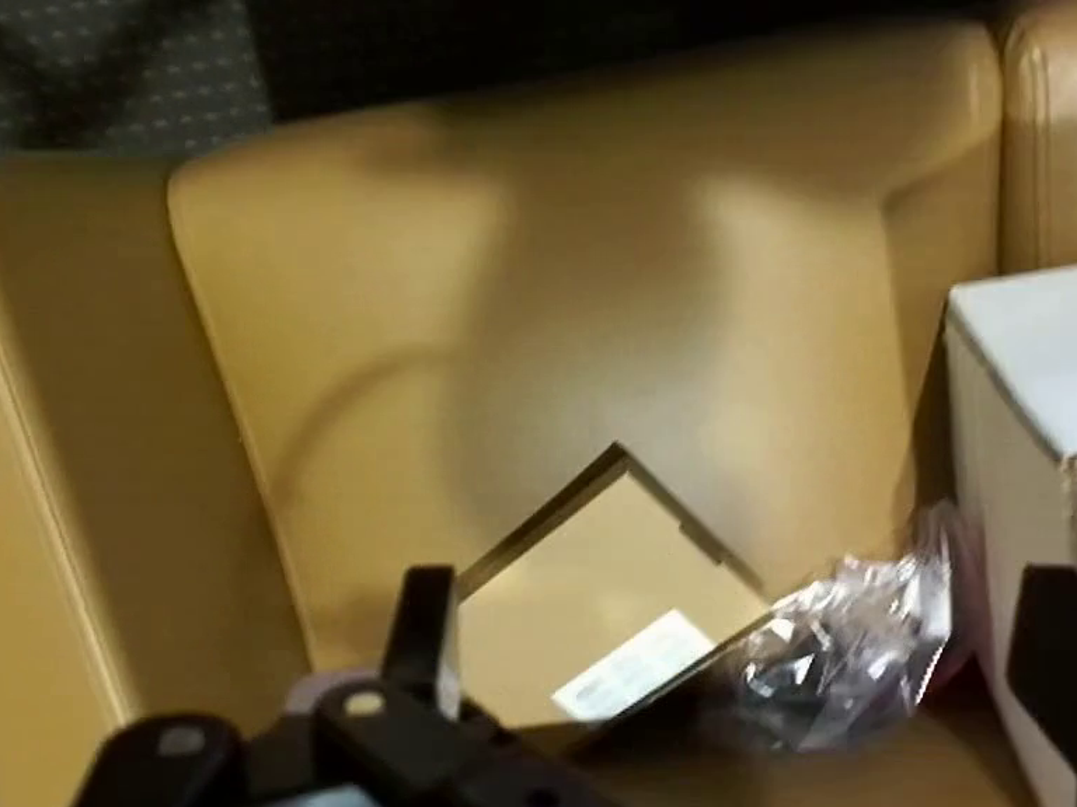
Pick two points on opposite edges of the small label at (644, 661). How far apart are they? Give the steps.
True size: about 12.4 cm
Edge pixels: (571, 715), (695, 626)
Apparent size = sqrt((695 - 571)^2 + (715 - 626)^2) = 153 px
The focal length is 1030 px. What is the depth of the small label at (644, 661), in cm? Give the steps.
Depth = focal length * true size / apparent size = 1030 * 12.4 / 153 = 83.5 cm
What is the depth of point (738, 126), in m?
0.687
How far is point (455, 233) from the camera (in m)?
0.715
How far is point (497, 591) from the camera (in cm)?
78.8
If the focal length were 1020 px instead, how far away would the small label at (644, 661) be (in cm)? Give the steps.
Depth = focal length * true size / apparent size = 1020 * 12.4 / 153 = 82.7 cm
